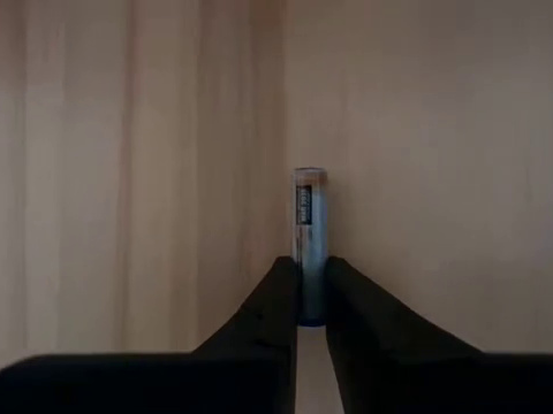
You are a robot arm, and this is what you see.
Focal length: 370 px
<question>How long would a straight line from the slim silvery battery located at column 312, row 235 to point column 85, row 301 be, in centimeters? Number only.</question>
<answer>7.0</answer>
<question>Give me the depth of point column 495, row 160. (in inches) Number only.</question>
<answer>4.0</answer>
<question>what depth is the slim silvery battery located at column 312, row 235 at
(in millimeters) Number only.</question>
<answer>97</answer>
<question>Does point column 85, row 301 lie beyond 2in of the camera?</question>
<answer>yes</answer>
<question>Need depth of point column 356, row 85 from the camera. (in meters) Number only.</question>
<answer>0.106</answer>
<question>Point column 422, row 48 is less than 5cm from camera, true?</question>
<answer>no</answer>
